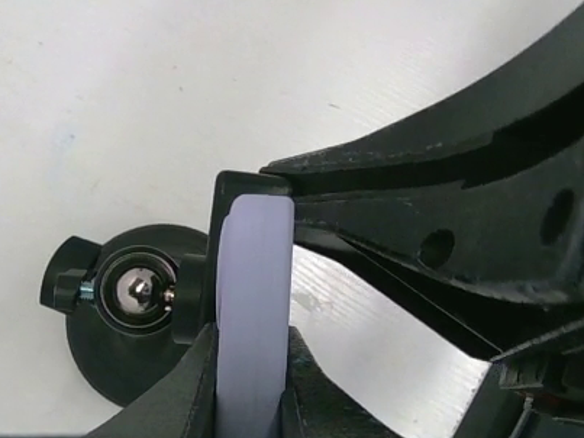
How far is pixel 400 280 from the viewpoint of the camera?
149 millimetres

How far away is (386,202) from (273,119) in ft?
0.812

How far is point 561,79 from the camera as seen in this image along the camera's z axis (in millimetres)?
88

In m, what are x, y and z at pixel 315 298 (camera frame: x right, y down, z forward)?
(0.014, 0.048, 0.340)

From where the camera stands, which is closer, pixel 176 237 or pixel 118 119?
pixel 176 237

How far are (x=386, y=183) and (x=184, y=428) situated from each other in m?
0.075

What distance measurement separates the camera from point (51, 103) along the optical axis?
35.7 centimetres

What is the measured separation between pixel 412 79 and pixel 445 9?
5.5 centimetres

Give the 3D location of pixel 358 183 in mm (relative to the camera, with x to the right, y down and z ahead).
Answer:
(16, -8, 139)

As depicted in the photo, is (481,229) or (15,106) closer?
(481,229)

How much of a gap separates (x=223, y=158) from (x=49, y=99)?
4.62 inches

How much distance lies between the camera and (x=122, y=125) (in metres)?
0.357

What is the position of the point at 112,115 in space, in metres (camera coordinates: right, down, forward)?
(-0.114, -0.065, 0.358)

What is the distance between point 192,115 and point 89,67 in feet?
0.243

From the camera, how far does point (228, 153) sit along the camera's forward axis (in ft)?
1.176

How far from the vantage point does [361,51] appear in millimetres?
382

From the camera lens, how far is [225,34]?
1.240 ft

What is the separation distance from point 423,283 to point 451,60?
0.275 m

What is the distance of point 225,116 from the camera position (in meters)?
0.364

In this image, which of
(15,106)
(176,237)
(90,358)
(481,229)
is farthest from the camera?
(15,106)

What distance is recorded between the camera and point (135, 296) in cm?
18.7

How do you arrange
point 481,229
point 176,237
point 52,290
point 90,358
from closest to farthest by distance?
point 481,229
point 52,290
point 90,358
point 176,237

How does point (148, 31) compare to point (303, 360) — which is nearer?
point (303, 360)
